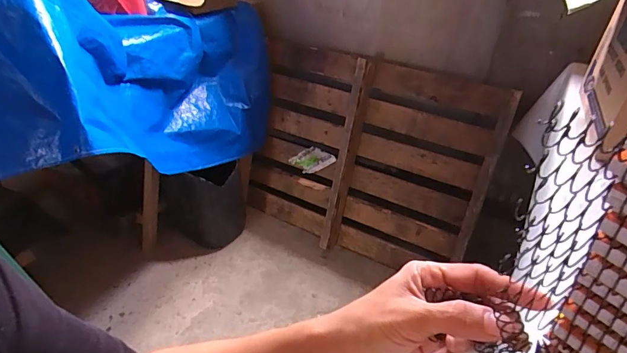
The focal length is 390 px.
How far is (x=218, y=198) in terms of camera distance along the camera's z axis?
1.546 m

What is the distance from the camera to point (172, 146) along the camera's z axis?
1229 mm

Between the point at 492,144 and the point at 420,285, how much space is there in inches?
41.64

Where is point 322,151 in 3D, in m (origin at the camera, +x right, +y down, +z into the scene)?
(0.037, -0.099, 1.526)

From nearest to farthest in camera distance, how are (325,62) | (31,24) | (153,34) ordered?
(31,24)
(153,34)
(325,62)

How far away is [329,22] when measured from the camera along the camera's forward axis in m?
1.452

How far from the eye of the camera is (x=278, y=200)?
1661mm

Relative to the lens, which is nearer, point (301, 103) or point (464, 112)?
point (464, 112)

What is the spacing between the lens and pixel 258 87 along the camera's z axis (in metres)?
1.543

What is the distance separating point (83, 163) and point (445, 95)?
4.930ft

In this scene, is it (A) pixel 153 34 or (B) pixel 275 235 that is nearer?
(A) pixel 153 34

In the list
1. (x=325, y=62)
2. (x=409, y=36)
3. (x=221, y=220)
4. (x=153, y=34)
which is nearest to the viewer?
(x=153, y=34)

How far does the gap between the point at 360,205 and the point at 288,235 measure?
0.357 metres

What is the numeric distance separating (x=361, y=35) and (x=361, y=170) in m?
0.493

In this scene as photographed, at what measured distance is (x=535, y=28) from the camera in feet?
3.477

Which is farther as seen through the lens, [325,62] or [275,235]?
[275,235]

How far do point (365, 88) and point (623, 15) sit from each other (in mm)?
795

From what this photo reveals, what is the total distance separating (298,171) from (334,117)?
27.6cm

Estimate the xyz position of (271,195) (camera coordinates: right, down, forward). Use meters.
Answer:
(-0.178, 0.083, 1.669)

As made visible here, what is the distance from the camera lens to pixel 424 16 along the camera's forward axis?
1.260 m

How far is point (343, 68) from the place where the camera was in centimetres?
140.3

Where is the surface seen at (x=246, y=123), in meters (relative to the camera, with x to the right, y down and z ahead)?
(-0.248, -0.197, 1.440)

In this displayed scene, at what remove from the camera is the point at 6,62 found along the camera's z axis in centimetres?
73.0
